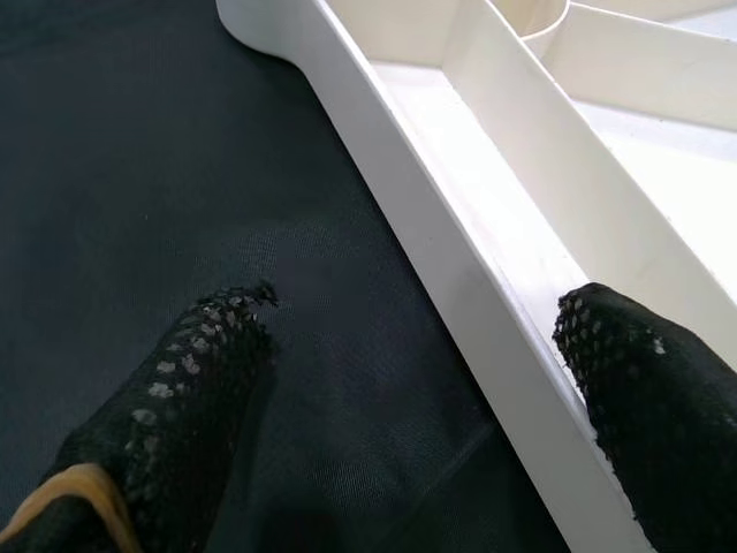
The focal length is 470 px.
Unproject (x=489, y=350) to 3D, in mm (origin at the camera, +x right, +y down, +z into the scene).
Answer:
(25, 17, 98)

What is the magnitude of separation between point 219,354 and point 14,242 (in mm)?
87

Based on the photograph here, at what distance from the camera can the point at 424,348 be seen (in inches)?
5.02

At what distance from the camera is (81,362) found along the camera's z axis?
112 millimetres

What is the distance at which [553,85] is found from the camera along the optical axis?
14.4 centimetres

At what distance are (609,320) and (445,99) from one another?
0.12m

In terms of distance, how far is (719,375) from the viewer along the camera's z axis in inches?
2.49

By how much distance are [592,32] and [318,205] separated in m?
0.12

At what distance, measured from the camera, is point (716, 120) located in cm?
19.4

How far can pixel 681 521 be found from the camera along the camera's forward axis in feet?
0.20

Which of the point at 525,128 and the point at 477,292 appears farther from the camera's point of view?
the point at 525,128

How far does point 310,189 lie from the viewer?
147mm

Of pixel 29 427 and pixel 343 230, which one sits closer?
pixel 29 427

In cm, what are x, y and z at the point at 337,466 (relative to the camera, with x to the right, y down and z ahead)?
(-0.8, 4.7, 11.1)

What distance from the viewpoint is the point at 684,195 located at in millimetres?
181

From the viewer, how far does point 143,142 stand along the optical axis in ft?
0.48

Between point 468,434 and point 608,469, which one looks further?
point 468,434

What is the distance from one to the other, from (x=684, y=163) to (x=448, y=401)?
147 mm

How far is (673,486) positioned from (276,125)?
0.470 feet

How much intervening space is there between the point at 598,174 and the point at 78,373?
0.487 ft

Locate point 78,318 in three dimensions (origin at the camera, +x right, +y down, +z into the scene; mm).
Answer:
(-74, 12, 117)

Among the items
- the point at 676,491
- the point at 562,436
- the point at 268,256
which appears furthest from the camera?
the point at 268,256

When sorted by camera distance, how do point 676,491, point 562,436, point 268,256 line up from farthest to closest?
point 268,256 → point 562,436 → point 676,491
